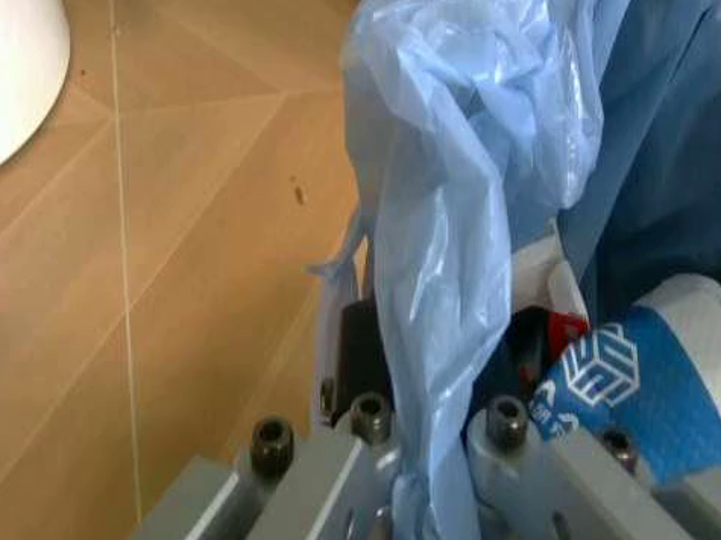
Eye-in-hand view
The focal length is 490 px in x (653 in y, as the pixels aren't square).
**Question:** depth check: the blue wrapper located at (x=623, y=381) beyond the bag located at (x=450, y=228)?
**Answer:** yes

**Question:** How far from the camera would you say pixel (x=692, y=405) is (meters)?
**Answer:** 0.149 meters

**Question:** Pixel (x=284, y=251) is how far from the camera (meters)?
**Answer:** 0.544 meters

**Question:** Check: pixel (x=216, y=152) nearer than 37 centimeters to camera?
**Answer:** no

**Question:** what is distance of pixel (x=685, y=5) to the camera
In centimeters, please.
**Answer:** 15.7 centimeters

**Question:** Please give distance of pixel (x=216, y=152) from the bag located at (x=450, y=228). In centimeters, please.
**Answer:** 54.0 centimeters

